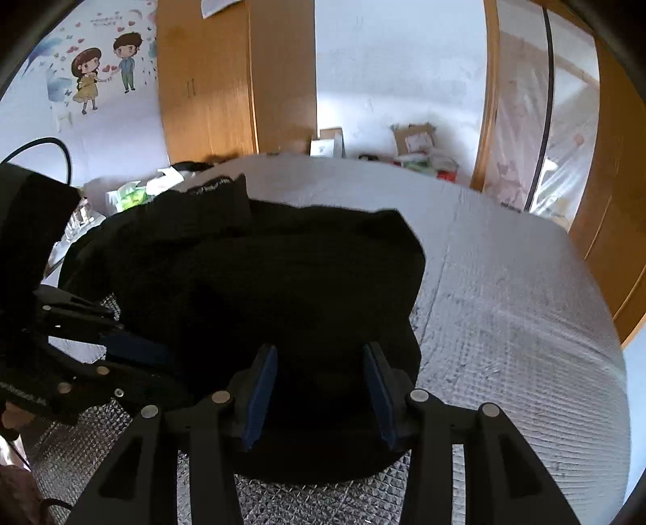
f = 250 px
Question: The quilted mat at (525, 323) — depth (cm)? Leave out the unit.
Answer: 16.5

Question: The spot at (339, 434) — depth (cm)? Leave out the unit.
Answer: 10.5

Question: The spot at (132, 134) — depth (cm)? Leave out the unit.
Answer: 95.6

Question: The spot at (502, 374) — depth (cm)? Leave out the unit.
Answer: 13.4

